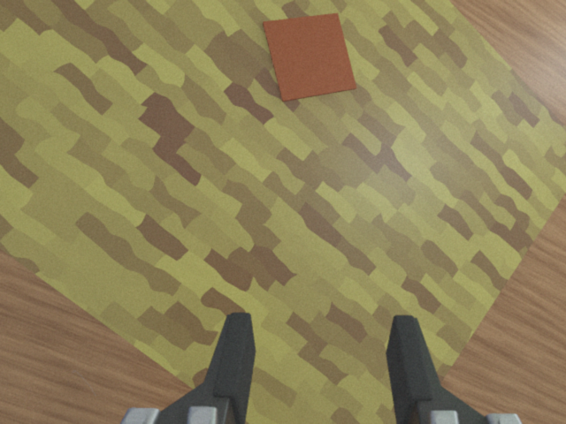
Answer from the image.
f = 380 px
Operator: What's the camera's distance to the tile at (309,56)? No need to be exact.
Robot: Approximately 32 centimetres.
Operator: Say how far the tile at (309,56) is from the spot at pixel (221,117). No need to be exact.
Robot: Approximately 9 centimetres.
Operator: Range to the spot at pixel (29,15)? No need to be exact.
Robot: Approximately 29 centimetres.
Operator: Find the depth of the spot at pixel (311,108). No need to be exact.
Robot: Approximately 32 centimetres.
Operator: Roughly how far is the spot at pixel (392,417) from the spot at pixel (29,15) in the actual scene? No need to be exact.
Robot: Approximately 42 centimetres.
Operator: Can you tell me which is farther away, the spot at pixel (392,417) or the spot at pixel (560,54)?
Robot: The spot at pixel (560,54).
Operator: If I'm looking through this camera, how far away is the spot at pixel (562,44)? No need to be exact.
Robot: Approximately 37 centimetres.
